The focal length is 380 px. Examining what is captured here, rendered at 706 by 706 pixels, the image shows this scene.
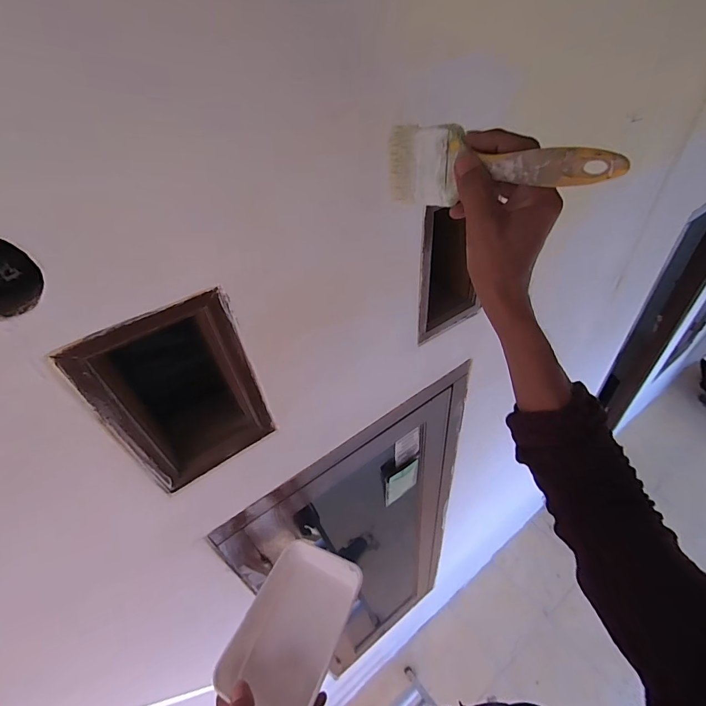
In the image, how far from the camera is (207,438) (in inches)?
20.12

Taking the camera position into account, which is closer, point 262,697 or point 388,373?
point 262,697

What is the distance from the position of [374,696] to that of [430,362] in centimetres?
222.9

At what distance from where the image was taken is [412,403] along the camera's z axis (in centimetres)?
75.6

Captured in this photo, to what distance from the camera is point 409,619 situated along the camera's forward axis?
87.96 inches

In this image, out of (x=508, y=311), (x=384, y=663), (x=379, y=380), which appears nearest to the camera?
(x=508, y=311)

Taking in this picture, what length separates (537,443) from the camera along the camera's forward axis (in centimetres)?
36.2

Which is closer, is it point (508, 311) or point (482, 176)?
point (482, 176)

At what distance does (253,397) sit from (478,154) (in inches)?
14.68

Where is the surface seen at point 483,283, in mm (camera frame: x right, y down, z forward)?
(110, -59, 318)

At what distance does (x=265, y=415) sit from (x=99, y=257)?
11.76 inches

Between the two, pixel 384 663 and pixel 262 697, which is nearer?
pixel 262 697

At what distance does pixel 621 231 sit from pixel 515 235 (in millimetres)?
1080

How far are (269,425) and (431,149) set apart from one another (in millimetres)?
397

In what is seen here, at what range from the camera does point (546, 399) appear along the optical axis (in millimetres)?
341

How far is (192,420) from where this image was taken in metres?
0.50

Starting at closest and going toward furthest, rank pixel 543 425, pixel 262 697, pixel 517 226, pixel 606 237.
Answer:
pixel 517 226 → pixel 543 425 → pixel 262 697 → pixel 606 237

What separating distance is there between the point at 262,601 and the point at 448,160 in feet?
1.69

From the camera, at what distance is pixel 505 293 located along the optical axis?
31.3 centimetres

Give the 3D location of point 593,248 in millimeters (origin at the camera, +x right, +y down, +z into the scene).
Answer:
(803, -350, 1263)

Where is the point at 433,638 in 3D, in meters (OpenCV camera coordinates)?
(0.459, 1.632, 2.161)

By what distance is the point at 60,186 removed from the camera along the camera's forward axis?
454mm

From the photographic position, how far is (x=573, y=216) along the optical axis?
1294 mm
